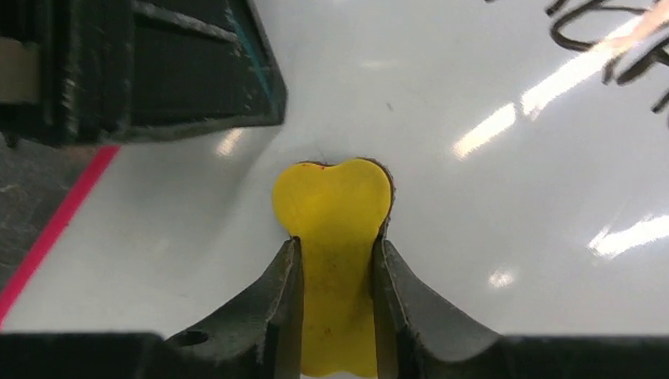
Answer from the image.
What is the depth value of the spot at pixel (459, 41) (cm)? Write numbers in words.

Fourteen centimetres

Estimate depth: the spot at pixel (75, 67). (Unit: cm) Write numbers in words.

Seven centimetres

How far away from the viewer does the spot at pixel (615, 294) sit (cm)? Write numbers in words.

Sixteen centimetres

Which is farther from the spot the photo was taken from, the spot at pixel (179, 104) or the spot at pixel (0, 197)?

The spot at pixel (0, 197)

How far is the spot at pixel (427, 146) from me, looking through this camera (cm)? Write numbers in words.

Fifteen centimetres

Depth of the spot at pixel (423, 124) from the viewer (cm)? Write numbers in words.

Fifteen centimetres

